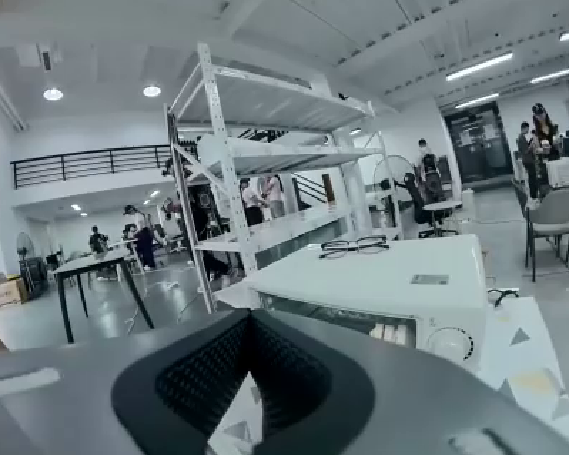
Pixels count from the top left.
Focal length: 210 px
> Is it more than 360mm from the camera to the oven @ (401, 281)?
no
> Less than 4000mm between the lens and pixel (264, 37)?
yes
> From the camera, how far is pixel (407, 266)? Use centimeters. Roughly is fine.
33cm
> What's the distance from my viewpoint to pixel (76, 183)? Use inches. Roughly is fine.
167in
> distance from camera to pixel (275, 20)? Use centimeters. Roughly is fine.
158cm
